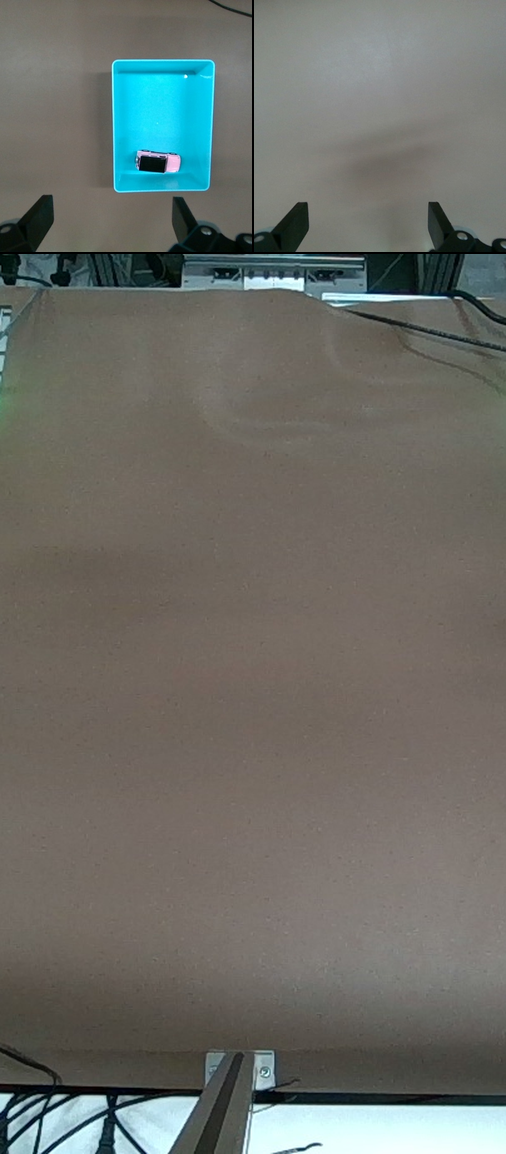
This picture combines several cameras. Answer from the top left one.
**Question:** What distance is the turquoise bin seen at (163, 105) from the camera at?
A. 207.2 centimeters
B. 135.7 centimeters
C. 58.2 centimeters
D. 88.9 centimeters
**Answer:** C

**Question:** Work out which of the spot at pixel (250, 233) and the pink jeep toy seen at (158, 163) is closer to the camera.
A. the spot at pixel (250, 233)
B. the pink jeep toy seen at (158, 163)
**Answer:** B

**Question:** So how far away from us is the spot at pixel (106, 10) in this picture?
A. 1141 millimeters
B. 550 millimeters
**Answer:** B

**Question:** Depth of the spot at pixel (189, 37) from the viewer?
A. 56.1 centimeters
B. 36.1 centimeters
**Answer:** A

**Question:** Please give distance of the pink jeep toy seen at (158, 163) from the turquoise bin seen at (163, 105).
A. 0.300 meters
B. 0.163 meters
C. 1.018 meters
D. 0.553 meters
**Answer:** B

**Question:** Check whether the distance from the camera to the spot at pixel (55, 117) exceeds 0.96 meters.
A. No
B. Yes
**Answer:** A

